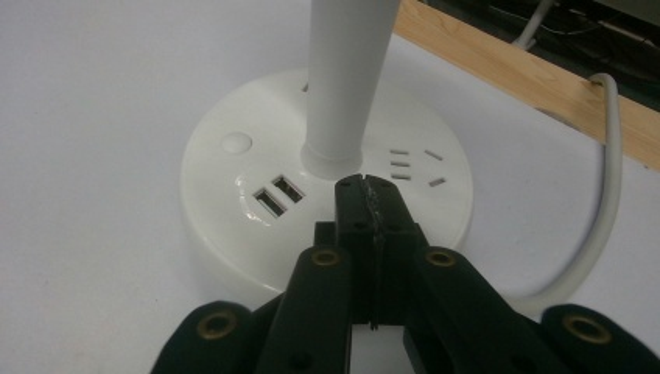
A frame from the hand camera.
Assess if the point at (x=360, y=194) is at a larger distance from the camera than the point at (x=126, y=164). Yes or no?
No
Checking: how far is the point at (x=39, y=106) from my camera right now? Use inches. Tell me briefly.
The z-distance from the camera to the point at (x=39, y=106) is 6.9 inches.
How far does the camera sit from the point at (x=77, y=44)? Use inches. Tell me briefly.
The distance between the lens and the point at (x=77, y=44) is 8.1 inches.
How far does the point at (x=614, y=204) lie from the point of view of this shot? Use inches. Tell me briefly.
The point at (x=614, y=204) appears at a camera distance of 6.6 inches.
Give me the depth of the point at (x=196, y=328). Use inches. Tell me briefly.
The point at (x=196, y=328) has a depth from the camera of 2.2 inches.
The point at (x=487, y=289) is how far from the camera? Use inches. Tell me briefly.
The distance from the camera to the point at (x=487, y=289) is 2.5 inches.
